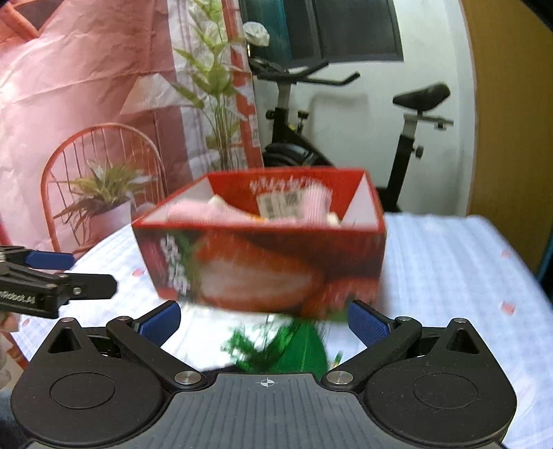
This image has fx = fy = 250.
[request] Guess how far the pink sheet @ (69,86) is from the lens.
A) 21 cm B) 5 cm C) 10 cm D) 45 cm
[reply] D
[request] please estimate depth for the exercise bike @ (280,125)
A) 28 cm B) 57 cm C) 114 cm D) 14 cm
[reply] C
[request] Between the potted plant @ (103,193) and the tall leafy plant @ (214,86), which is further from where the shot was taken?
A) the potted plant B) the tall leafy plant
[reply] B
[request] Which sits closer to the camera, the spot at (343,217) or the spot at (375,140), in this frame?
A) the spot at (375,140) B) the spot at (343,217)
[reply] B
